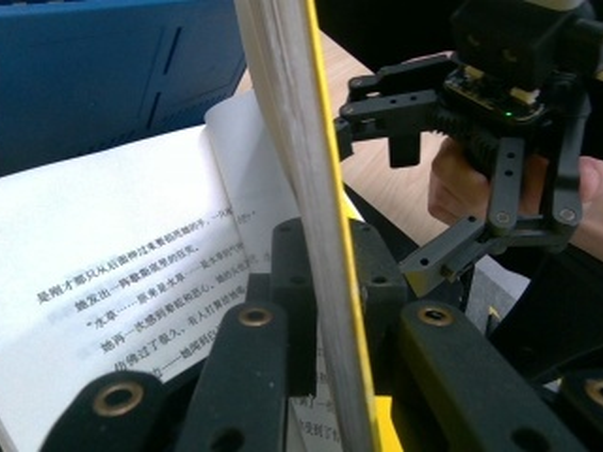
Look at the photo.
How far is point column 419, row 253 from me, looking through this camera?
1: 29.9 centimetres
2: 8.5 centimetres
3: 16.0 centimetres
4: 55.8 centimetres
3
Which is at a greater distance from the camera, point column 89, row 89 or point column 130, row 95?
1: point column 130, row 95
2: point column 89, row 89
1
What is the true 3D distance from point column 217, row 46 to point column 385, row 89?
1: 2.3 centimetres
2: 9.6 centimetres
3: 6.0 centimetres
4: 3.7 centimetres
2
quick check: point column 217, row 46 or point column 391, row 204 closer to cam?
1: point column 391, row 204
2: point column 217, row 46
2
